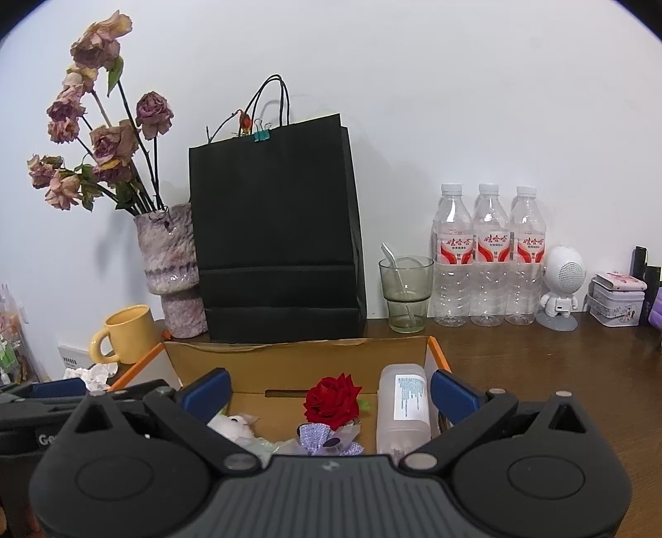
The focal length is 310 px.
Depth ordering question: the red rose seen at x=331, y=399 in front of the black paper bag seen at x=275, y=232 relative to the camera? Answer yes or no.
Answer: yes
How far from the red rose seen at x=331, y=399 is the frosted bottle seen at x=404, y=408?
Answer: 7.6 cm
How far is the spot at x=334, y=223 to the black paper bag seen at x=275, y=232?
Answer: 8.6 cm
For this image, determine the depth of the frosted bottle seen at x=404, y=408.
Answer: 21.9 cm
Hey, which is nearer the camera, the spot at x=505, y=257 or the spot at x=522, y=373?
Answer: the spot at x=522, y=373
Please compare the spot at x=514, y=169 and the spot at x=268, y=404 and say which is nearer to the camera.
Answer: the spot at x=268, y=404
